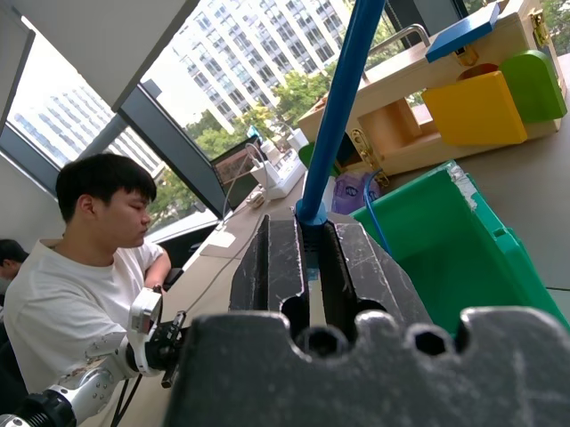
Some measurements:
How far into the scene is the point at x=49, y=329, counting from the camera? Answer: 67.9 centimeters
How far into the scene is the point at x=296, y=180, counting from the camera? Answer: 81.6 centimeters
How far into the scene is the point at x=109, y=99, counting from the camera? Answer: 128.0 centimeters
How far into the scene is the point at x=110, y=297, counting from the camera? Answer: 79.4 centimeters
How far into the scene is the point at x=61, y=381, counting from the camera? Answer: 42.9 centimeters
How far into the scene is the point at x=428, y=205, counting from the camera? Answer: 35.2 centimeters
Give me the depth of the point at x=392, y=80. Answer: 45.0 centimeters
